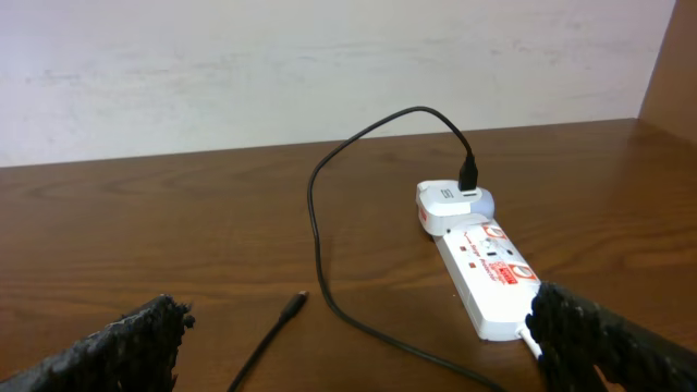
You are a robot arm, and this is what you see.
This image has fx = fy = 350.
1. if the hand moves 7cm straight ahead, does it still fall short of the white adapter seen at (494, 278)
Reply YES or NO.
YES
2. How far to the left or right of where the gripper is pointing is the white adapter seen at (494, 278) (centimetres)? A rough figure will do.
right: 12cm
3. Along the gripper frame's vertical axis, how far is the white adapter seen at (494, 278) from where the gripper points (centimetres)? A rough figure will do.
down: 11cm
